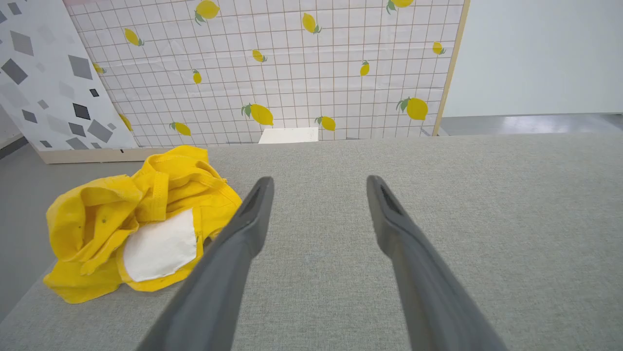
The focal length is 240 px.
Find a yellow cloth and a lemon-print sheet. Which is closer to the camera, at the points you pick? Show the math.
Yellow cloth: at (96, 215), depth ≈ 18.8 cm
Lemon-print sheet: at (221, 69), depth ≈ 80.6 cm
Depths: 18.8 < 80.6
Closer to the camera: yellow cloth
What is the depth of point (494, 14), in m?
0.824
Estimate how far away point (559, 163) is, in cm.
32.5
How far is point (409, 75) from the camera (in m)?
0.800
